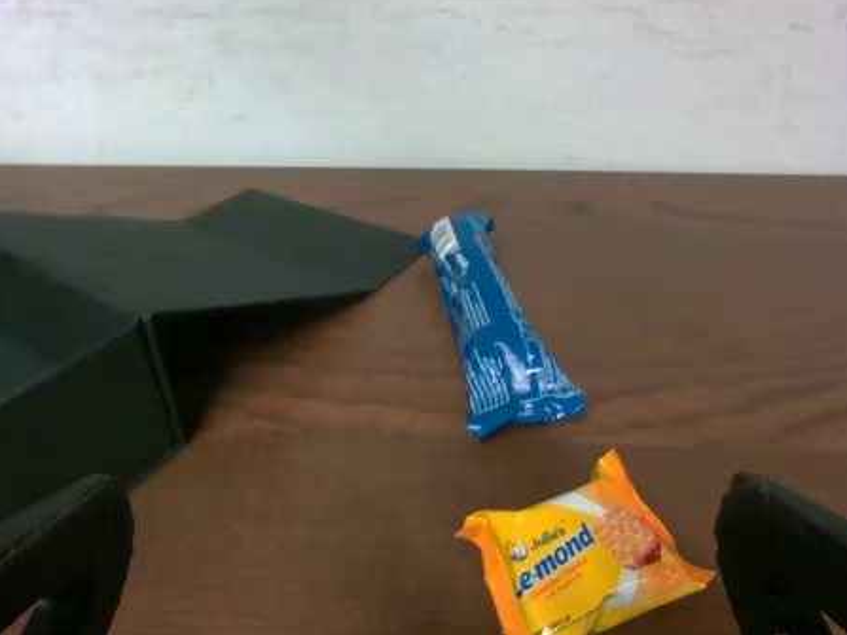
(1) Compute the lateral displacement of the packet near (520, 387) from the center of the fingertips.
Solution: 5.0 centimetres right.
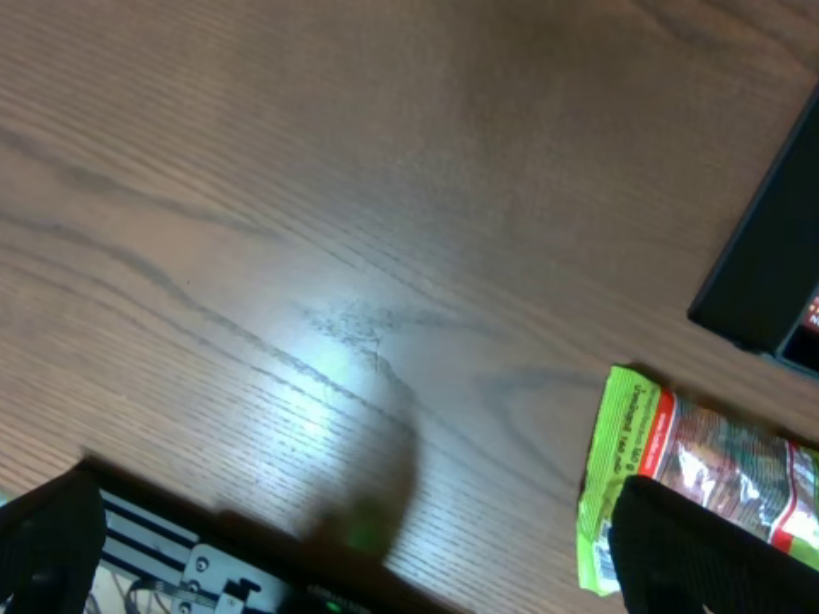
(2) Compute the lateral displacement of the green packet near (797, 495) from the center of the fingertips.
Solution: 23.7 centimetres right.
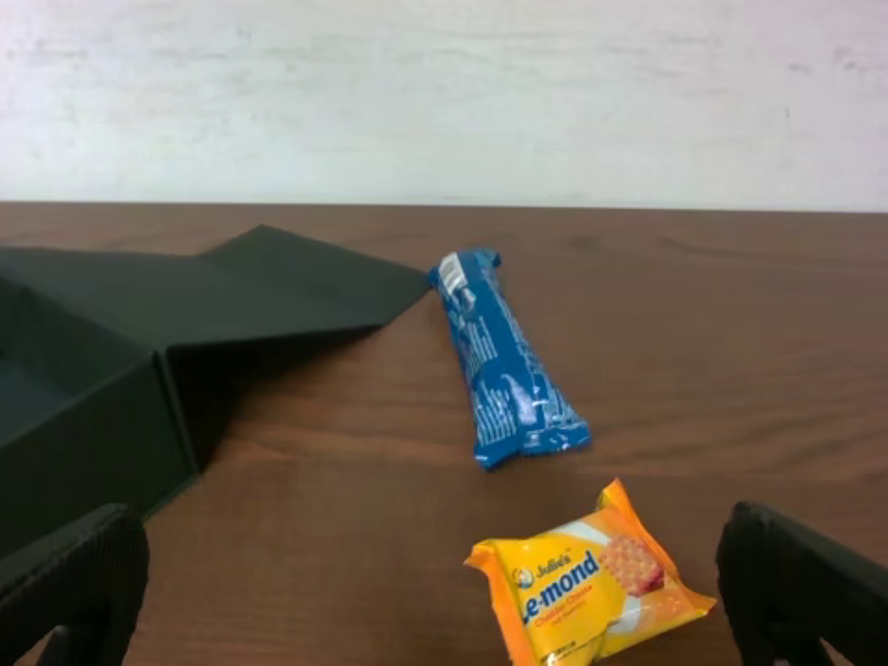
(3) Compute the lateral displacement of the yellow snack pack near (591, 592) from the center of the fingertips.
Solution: 6.4 centimetres right.
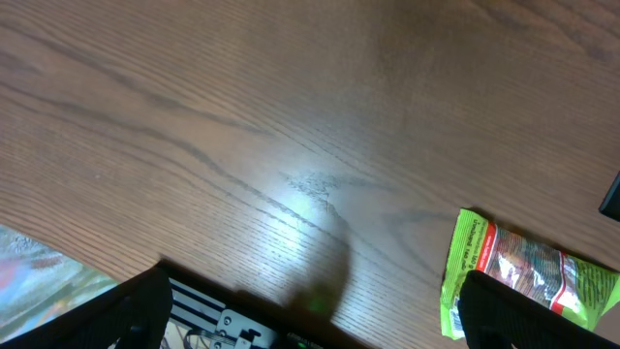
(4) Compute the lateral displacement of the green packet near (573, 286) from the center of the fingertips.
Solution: 24.4 centimetres right.
